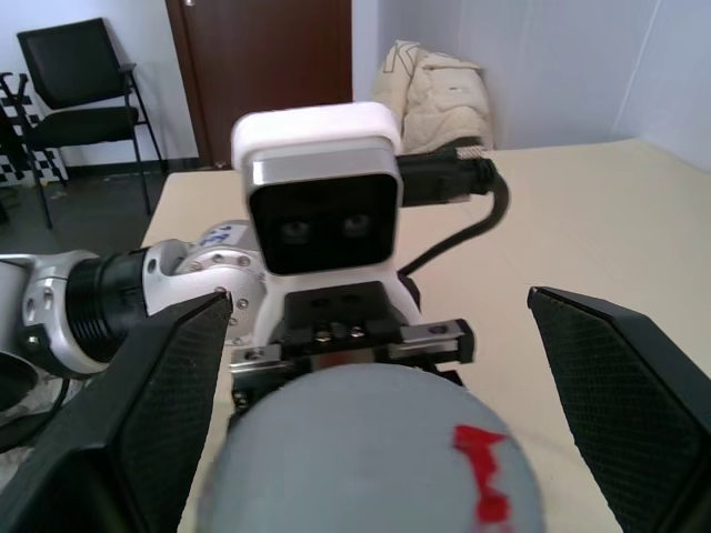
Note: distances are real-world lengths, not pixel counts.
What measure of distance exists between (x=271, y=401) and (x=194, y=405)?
0.045ft

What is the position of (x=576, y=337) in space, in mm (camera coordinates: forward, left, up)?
(84, -44, -14)

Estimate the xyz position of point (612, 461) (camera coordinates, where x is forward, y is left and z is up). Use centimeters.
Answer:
(7.3, -4.5, -3.4)

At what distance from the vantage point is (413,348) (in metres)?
0.125

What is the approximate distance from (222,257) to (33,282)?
0.316 feet

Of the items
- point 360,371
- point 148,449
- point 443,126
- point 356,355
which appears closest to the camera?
point 148,449

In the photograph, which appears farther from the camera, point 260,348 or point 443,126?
point 443,126

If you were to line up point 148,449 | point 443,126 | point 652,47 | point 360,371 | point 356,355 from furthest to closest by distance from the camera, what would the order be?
point 443,126, point 652,47, point 356,355, point 360,371, point 148,449

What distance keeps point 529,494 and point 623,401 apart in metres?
0.022

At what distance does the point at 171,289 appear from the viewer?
20.1cm

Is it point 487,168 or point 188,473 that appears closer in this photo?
point 188,473

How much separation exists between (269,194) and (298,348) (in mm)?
44

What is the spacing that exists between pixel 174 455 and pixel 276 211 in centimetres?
6.4

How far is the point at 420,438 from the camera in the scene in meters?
0.071

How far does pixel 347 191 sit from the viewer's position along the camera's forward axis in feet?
0.377

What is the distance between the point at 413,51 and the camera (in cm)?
125.0

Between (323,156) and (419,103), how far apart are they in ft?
3.836

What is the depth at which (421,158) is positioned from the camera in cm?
14.0

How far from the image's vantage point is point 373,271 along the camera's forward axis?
0.146m

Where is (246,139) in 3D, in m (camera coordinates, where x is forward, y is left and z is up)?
(0.111, 0.025, 0.031)

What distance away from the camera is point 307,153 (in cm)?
11.3

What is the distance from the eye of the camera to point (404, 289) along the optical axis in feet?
0.501
